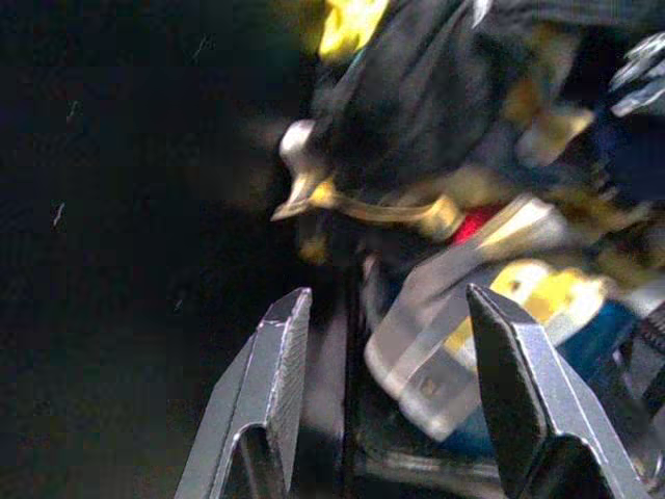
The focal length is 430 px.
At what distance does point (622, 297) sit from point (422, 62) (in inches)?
7.64

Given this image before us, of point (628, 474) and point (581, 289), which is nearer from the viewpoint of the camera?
point (628, 474)

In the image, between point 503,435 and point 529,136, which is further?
point 529,136

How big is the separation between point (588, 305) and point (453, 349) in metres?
0.084

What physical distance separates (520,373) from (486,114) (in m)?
0.218

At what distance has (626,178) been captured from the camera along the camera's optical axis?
246mm

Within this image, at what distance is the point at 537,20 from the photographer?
233 mm

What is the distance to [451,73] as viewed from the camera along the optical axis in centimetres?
24.8

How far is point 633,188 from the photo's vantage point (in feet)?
0.806

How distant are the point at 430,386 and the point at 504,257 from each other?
0.324 feet

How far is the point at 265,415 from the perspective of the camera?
68mm

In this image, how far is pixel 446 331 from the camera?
0.892ft

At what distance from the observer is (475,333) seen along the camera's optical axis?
0.104m

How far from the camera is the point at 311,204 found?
0.331m

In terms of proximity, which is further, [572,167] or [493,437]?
[572,167]

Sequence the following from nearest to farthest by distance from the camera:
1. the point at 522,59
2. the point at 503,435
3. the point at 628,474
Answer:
the point at 628,474 → the point at 503,435 → the point at 522,59

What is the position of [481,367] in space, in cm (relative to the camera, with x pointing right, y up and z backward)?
(3.4, -2.8, -9.9)

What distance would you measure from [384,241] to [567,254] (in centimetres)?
12.1

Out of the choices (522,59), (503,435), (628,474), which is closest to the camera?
(628,474)

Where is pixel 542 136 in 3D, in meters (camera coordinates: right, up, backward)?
(0.126, 0.068, -0.256)

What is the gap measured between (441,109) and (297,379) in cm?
21.5

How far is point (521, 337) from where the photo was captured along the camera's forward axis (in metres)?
0.082

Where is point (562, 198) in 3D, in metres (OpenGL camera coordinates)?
(0.144, 0.032, -0.268)
